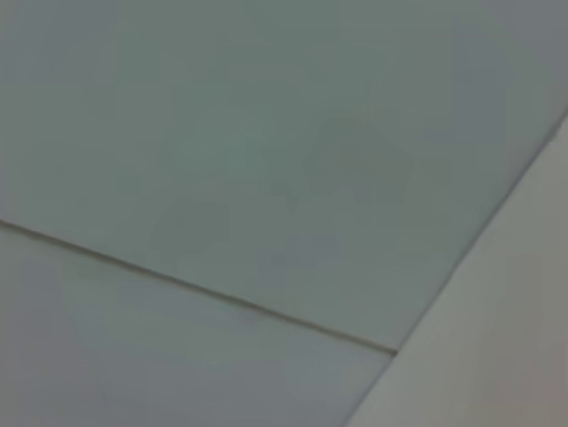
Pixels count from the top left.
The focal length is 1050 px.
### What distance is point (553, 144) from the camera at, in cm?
approx. 41.9cm

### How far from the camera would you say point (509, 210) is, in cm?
approx. 43.4cm

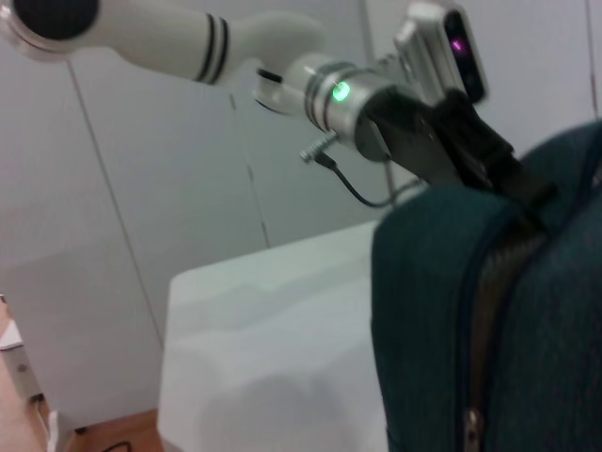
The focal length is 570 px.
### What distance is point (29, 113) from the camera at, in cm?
approx. 151.6cm

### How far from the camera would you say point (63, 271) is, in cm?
approx. 166.6cm

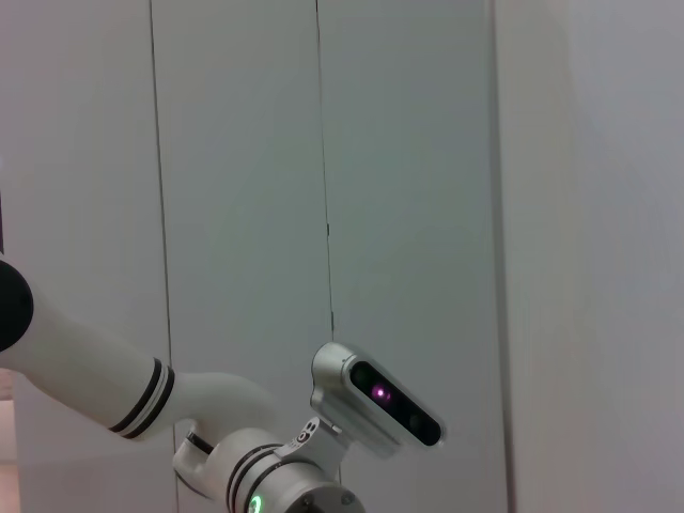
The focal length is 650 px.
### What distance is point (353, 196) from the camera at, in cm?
approx. 141.5cm

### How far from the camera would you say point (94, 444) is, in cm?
approx. 153.6cm

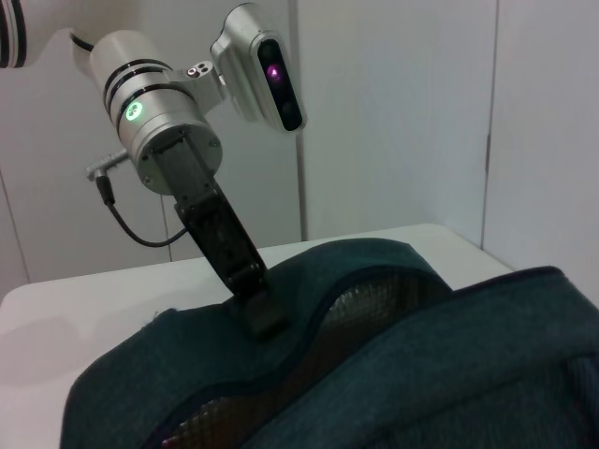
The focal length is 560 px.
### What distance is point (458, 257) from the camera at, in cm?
approx. 80.0cm

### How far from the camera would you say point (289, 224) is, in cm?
approx. 170.0cm

